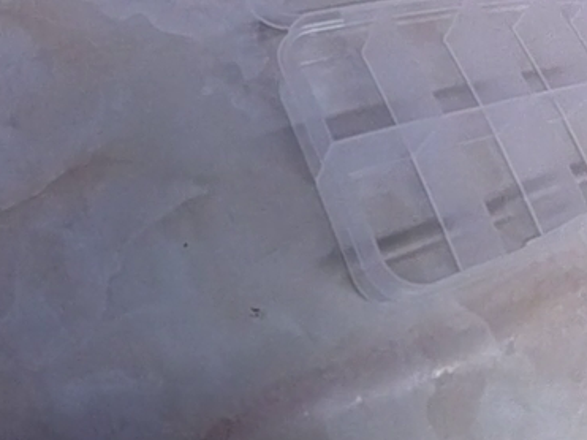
- the spot at <293, 178> camera depth: 12.5 centimeters
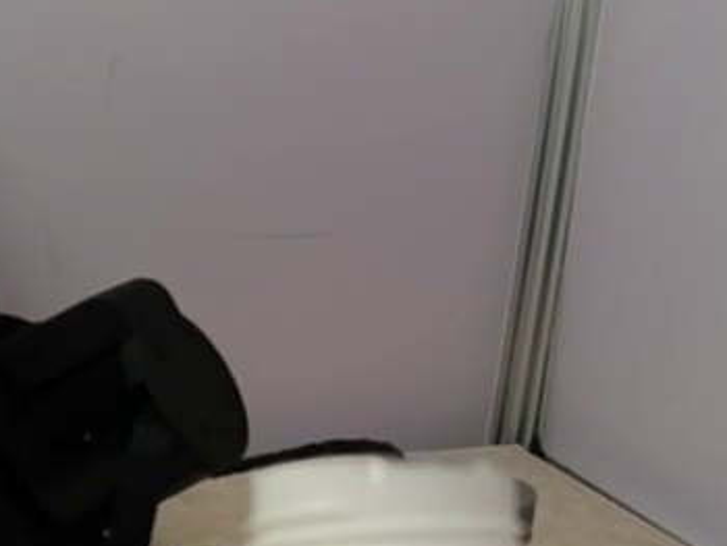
- the spot at <115, 129> camera depth: 77.2 centimeters
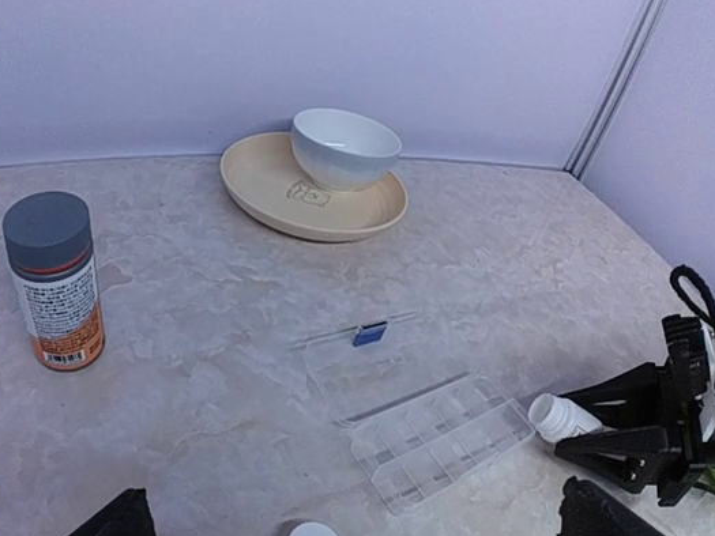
- the spot at <116, 298> camera depth: 33.1 centimeters
